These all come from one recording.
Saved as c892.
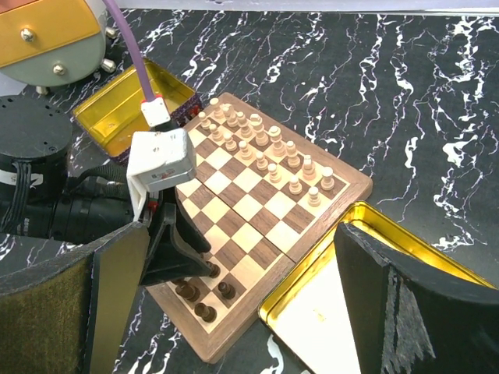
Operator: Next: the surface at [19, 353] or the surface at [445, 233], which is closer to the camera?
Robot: The surface at [19, 353] is nearer.
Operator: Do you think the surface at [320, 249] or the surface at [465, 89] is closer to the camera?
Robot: Should be the surface at [320, 249].
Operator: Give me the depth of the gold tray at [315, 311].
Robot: It's roughly 14.5 in from the lens.
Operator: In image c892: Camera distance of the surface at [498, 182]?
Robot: 15.7 in, roughly.
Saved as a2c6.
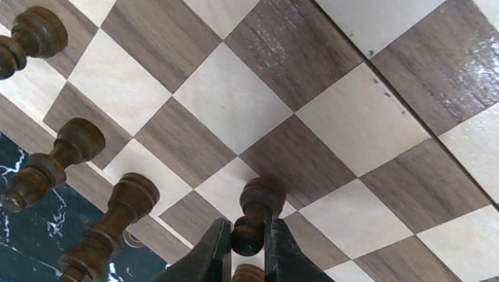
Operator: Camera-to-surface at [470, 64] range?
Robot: Around 4.4 in.
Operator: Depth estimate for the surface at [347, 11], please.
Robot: Estimated at 4.6 in.
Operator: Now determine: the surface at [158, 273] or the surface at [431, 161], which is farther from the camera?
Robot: The surface at [158, 273] lies farther out.
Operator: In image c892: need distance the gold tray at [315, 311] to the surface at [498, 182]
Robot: I'd say 10.7 in.
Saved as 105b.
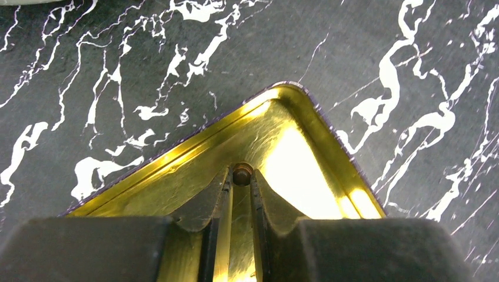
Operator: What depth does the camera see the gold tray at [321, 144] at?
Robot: It's 6.5 in away.
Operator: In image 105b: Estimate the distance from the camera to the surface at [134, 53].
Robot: The depth is 7.0 in.
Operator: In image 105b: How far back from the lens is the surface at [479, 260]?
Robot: That's 6.6 in.
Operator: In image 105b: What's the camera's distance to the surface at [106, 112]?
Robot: 6.9 in.
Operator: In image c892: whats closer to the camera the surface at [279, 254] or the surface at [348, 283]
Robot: That's the surface at [348, 283].
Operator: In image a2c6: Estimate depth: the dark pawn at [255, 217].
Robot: Somewhere near 5.8 in.
